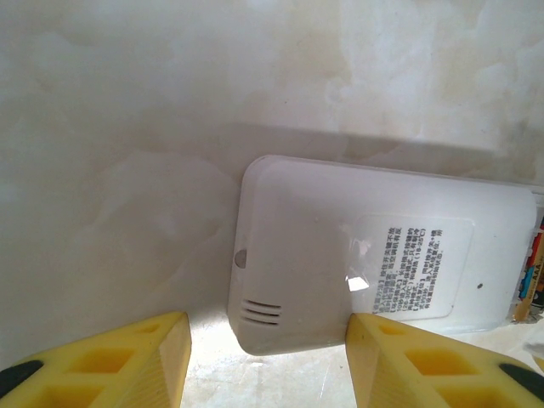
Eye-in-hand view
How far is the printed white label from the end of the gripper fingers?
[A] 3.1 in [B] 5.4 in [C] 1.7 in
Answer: C
